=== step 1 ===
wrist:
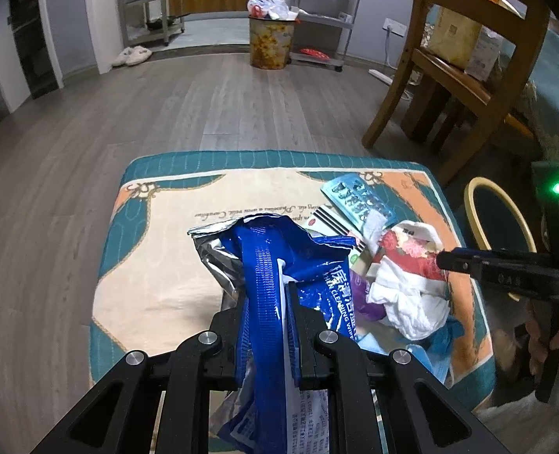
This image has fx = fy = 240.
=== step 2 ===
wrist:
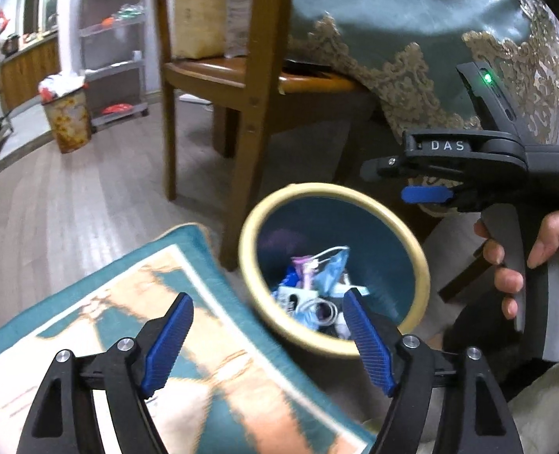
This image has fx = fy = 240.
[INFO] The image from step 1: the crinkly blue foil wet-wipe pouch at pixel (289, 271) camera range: 120 millimetres.
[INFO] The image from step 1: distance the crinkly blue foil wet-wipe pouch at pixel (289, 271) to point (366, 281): 134 millimetres.
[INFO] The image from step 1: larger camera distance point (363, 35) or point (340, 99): Point (363, 35).
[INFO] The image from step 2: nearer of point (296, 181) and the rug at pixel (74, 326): The rug at pixel (74, 326).
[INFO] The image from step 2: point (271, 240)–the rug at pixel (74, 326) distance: 311 millimetres.
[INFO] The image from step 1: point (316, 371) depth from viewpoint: 65 millimetres.
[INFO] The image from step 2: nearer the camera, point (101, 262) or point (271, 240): Point (271, 240).
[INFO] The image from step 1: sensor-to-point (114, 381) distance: 48 millimetres.
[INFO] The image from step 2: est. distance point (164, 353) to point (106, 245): 606 millimetres.
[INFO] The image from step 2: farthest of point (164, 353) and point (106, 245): Point (106, 245).
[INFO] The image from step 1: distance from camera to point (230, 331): 83 millimetres.
